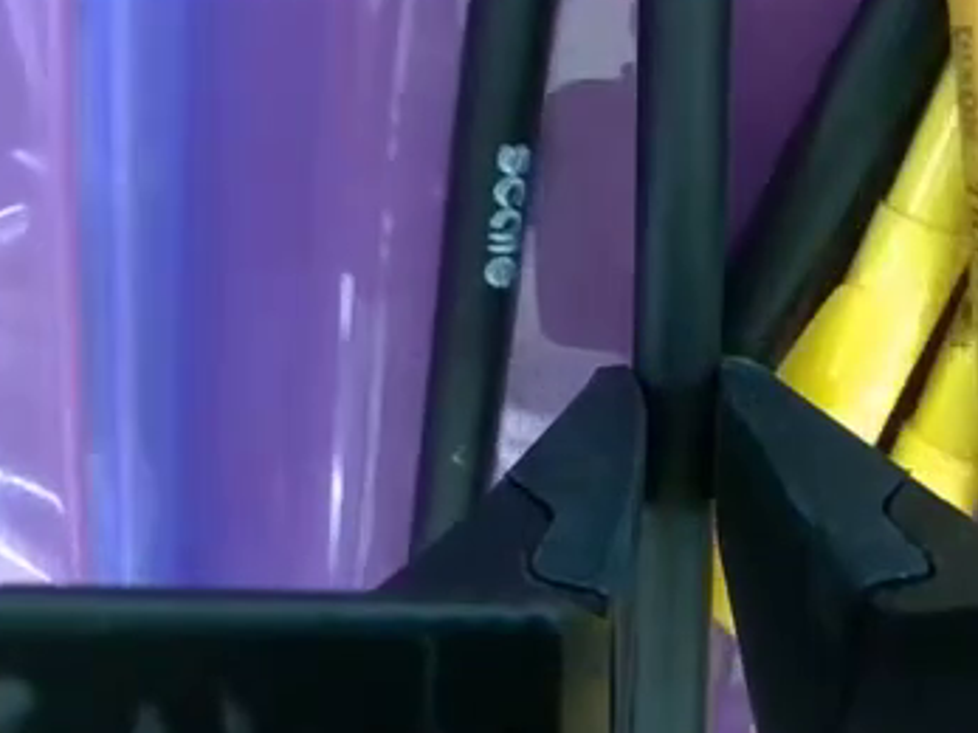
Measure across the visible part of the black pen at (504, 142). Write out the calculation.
Physical size: about 1.0 cm
Edges: (454, 137), (532, 145)
Apparent size = sqrt((532 - 454)^2 + (145 - 137)^2) = 78 px
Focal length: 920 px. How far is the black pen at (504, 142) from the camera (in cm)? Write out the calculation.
Distance = focal length * physical size / apparent size = 920 * 1.0 / 78 = 11.8 cm
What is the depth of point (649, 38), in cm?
9.8
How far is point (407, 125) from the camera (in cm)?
12.1
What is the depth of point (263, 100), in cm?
12.3
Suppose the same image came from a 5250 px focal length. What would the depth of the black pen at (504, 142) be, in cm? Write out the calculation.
Distance = focal length * physical size / apparent size = 5250 * 1.0 / 78 = 67.3 cm
